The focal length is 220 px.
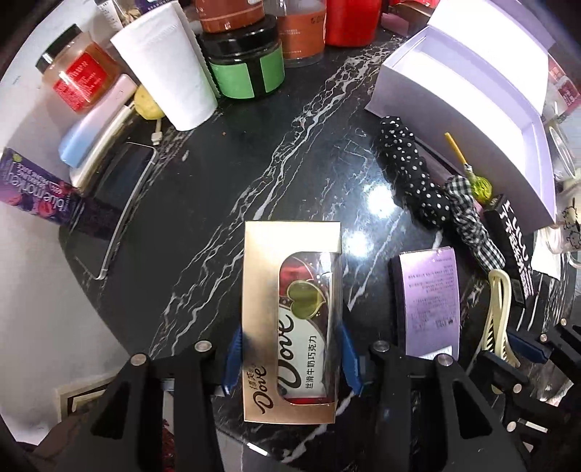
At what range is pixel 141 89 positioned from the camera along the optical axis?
148 mm

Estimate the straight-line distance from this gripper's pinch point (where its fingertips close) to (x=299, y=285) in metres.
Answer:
0.04

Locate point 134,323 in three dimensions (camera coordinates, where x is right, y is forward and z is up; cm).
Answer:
(-13.7, 15.4, -6.9)

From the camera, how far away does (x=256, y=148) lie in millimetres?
177

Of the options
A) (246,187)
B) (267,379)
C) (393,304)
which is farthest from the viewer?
(246,187)

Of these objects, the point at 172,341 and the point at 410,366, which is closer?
the point at 410,366

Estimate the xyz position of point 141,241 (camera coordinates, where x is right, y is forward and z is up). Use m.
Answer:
(-0.132, 0.167, 0.004)

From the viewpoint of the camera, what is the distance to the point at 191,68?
0.421ft

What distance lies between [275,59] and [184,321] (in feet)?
0.78

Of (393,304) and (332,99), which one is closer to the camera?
(393,304)

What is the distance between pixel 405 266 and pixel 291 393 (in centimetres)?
10.6

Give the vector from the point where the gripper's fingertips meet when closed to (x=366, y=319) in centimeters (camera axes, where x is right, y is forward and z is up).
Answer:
(5.5, 1.5, -1.8)

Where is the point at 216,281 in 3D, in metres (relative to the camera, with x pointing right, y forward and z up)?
(-0.054, 0.157, -0.027)

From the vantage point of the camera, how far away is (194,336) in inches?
5.91

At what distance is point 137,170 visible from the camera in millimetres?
178

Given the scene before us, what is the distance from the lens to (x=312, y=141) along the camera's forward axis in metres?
0.17

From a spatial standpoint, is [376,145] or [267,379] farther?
[376,145]

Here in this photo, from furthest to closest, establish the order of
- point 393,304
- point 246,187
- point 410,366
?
point 246,187, point 393,304, point 410,366

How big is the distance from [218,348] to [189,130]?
0.20 meters

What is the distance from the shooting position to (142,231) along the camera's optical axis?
169 millimetres

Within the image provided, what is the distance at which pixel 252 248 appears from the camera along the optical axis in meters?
0.10

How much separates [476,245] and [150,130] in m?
0.33

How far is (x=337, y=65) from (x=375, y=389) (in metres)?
0.30

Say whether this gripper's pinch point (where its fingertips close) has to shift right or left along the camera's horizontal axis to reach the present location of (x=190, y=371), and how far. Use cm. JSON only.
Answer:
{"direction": "left", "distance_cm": 3.3}

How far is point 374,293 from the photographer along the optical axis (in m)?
0.15

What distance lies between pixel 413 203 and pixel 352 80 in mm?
156

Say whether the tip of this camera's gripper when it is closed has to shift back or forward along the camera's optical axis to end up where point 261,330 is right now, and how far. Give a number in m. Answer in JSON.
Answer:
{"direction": "back", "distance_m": 0.041}
